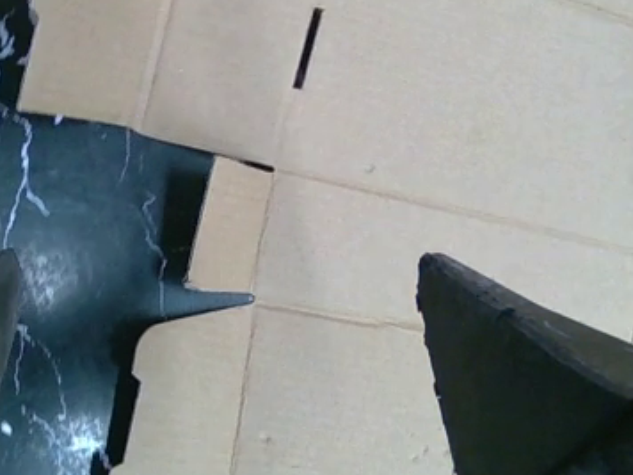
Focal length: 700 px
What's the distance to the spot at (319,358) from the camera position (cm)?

approximately 26.6 centimeters

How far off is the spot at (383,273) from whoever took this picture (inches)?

approximately 10.8 inches

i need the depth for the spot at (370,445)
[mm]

approximately 273 millimeters

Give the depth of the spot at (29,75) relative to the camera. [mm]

approximately 191 millimeters

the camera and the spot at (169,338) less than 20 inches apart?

yes

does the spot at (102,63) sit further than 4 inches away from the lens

yes

